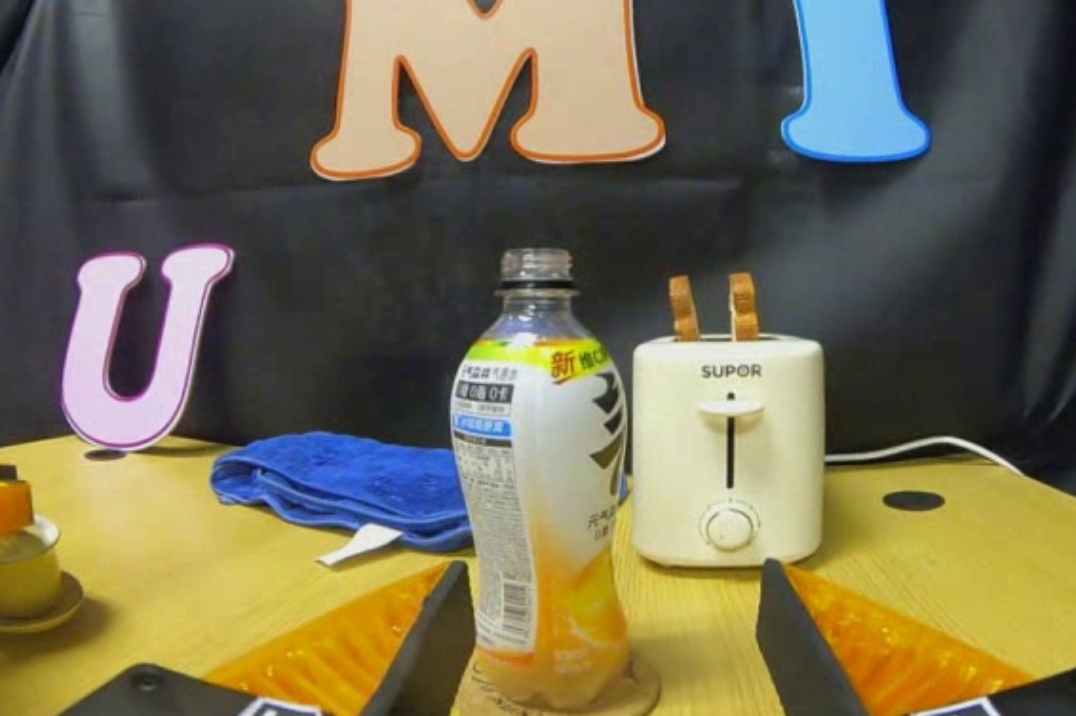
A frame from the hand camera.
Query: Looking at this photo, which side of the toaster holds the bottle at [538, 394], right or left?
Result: left
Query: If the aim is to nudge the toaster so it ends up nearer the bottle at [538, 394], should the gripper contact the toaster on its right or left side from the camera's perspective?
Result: right
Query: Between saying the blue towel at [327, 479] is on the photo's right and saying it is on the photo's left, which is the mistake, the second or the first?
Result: the first
